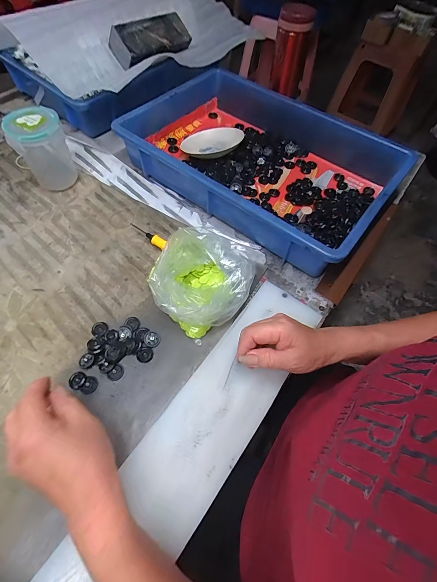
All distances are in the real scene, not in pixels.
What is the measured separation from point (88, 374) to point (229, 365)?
169 millimetres

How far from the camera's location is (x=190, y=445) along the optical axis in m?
0.313

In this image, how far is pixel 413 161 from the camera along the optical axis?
0.465 meters

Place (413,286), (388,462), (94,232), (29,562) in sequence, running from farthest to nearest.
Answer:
(413,286)
(94,232)
(29,562)
(388,462)

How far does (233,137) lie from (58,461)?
0.532 metres

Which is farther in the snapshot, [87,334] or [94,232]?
[94,232]

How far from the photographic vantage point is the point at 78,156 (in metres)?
0.541

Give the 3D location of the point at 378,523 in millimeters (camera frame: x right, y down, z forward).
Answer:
(96, 140, 177)

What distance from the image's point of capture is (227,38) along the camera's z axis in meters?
0.684

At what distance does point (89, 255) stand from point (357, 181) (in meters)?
0.476

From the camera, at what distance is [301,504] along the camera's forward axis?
0.234 metres

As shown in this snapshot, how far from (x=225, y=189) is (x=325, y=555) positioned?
390 millimetres

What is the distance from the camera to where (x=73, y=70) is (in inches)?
20.21

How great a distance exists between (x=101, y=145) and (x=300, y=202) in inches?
15.34

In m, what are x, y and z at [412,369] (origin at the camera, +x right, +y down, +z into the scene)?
(0.158, 0.064, 0.239)

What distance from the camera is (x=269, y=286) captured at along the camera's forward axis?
1.372 feet

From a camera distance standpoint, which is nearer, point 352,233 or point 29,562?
point 29,562

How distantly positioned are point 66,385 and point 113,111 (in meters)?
0.464

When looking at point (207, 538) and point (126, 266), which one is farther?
point (126, 266)

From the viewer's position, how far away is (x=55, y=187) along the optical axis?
501mm

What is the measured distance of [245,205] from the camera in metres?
0.408

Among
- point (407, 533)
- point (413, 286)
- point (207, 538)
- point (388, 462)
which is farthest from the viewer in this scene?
point (413, 286)

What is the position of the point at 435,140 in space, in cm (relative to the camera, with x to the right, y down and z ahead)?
(104.7, -73.0, 142.0)
